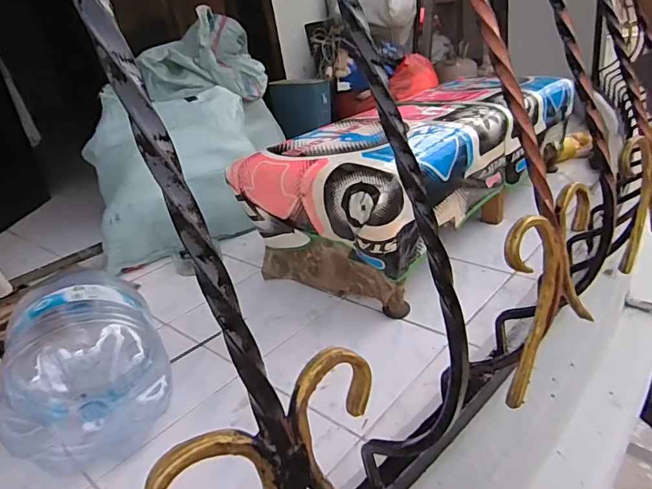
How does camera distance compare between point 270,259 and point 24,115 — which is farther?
point 24,115

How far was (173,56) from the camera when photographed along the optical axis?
66.94 inches

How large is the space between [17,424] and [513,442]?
2.263ft

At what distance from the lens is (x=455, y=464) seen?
22.08 inches

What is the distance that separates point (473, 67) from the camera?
2615 mm

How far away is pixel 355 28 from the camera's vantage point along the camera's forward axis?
0.888ft

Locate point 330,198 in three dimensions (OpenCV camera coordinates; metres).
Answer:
(0.011, -0.090, 0.908)

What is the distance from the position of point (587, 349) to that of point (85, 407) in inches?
30.85

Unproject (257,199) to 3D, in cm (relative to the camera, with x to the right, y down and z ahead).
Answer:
(-15.4, -10.6, 109.9)

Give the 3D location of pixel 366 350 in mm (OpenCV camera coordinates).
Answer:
(86, 219, 980)

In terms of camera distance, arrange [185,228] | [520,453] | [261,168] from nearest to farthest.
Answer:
[185,228]
[520,453]
[261,168]

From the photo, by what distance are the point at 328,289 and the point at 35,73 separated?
1.771 m

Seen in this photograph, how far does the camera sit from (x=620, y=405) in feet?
2.495

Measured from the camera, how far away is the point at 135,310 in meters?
0.872

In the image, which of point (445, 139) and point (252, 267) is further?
point (252, 267)

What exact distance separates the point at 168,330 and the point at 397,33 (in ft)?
7.013

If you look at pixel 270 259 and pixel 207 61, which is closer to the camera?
pixel 270 259

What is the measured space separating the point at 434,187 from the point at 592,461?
22.39 inches

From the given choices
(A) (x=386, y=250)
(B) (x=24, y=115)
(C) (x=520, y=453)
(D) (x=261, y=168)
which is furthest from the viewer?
(B) (x=24, y=115)

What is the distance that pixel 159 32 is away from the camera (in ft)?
6.596

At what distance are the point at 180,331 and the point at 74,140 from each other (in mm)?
1578

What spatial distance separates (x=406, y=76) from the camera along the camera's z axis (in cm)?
214.6

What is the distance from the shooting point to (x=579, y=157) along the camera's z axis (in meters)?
1.731
